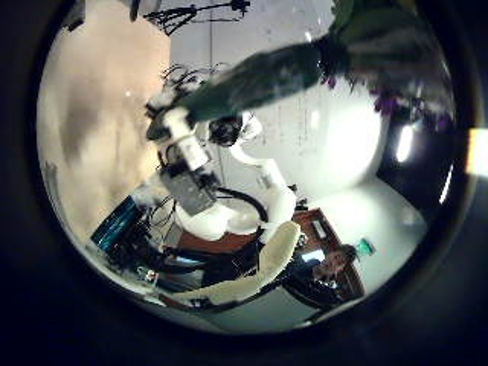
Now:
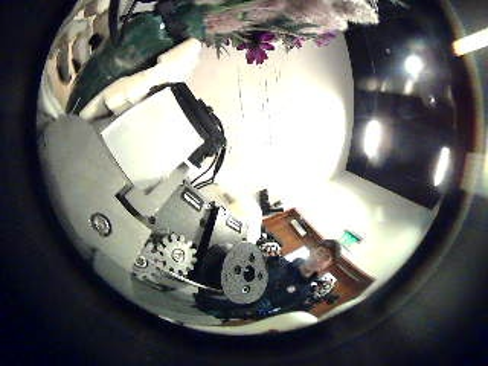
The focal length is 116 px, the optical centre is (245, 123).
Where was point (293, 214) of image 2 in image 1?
[317, 214]
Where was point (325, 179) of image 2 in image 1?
[353, 184]
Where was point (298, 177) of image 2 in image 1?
[328, 177]
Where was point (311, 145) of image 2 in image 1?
[346, 145]
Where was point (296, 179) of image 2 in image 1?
[326, 179]
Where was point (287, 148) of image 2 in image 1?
[321, 145]
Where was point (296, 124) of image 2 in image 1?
[332, 120]
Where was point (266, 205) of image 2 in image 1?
hidden
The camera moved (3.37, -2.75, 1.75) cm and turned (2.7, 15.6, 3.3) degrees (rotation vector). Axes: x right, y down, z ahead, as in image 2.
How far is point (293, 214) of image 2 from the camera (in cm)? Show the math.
Same point in image 1: (317, 214)
Lens distortion: too large to triangulate
Depth by eye: about 124.2 cm
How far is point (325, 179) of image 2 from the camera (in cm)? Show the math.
Same point in image 1: (353, 184)
Lens distortion: too large to triangulate
Depth by eye: about 157.7 cm
